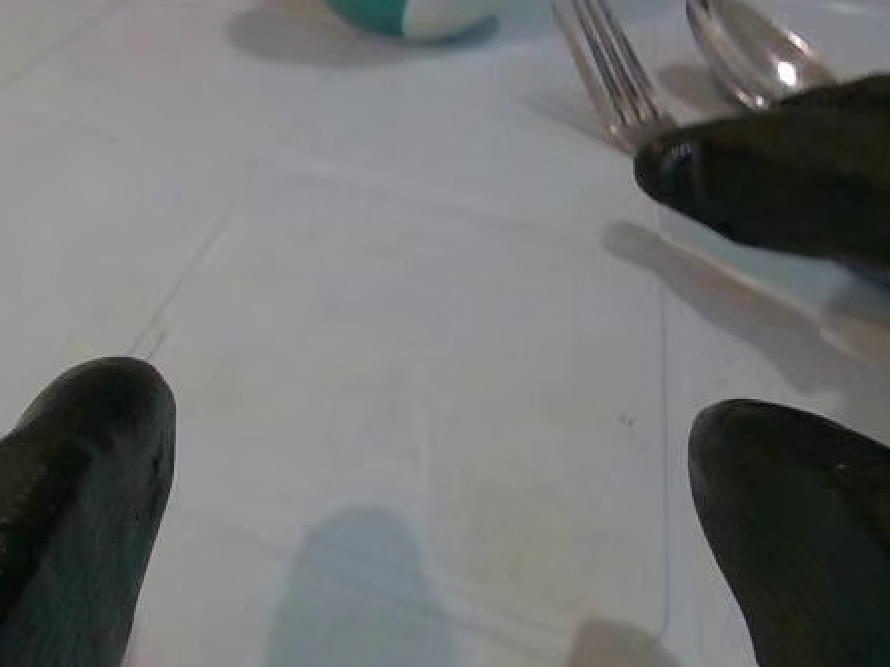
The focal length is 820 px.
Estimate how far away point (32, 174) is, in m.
0.229
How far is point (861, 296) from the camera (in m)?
0.191
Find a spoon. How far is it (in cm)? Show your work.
Location: (761, 60)
Opposite edges: (719, 82), (777, 24)
Size in the image = √((777 − 719)² + (82 − 24)²) = 82 px
Physical size ≈ 2.3 cm
Distance = focal length × physical size ÷ size in the image = 820 × 2.3 ÷ 82 = 23.0 cm
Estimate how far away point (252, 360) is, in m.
0.173
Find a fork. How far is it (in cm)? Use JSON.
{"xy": [623, 96], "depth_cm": 24.4}
